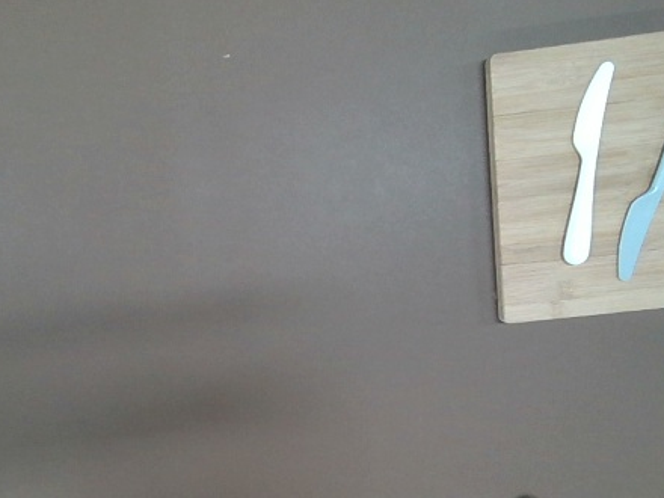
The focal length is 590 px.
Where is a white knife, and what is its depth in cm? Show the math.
Pixel: (587, 129)
Edges: (572, 264), (597, 68)
Apparent span = √((597 − 572)² + (264 − 68)²) = 198 px
Real span ≈ 16.9 cm
Distance = focal length × real span ÷ apparent span = 590 × 16.9 ÷ 198 = 50.4 cm
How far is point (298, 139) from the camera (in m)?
0.535
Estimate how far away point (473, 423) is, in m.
0.573
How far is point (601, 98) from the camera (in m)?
0.503
